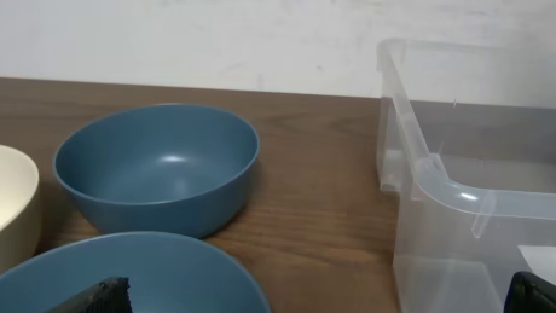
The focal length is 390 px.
The camera is separated from the spot at pixel (369,272) by 12.1 inches.
The camera is separated from the spot at pixel (393,247) by 13.0 inches.
The camera is separated from the spot at pixel (478,243) by 7.8 inches.
The camera is separated from the spot at pixel (39,134) by 19.1 inches.
